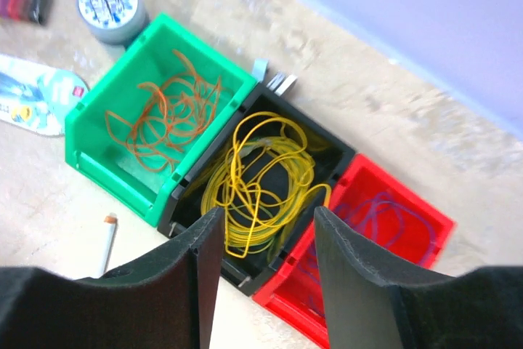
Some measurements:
Robot, how far forward along the approach axis is the black bin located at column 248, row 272 from your fingertips in cm? Tell me briefly.
Answer:
About 4.6 cm, forward only.
L/R offset to the black bin from the tips in cm? Tell me briefly.
Answer:
About 2.3 cm left, I think.
